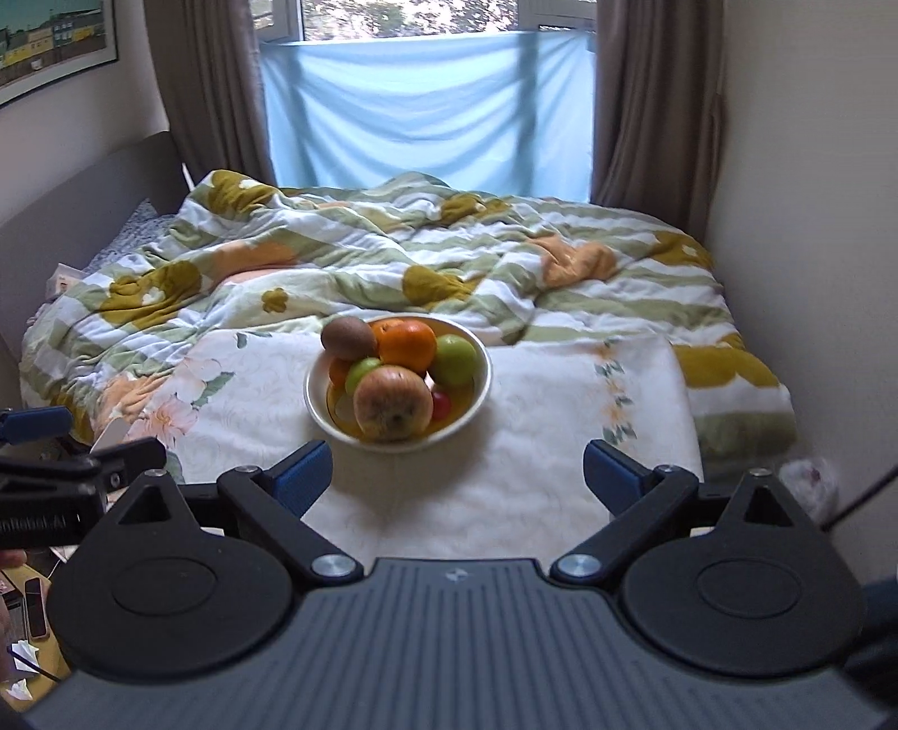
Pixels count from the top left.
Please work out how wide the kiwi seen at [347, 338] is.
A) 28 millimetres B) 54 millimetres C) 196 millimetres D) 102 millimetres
B
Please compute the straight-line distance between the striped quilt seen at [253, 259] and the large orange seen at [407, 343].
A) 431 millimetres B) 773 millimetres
B
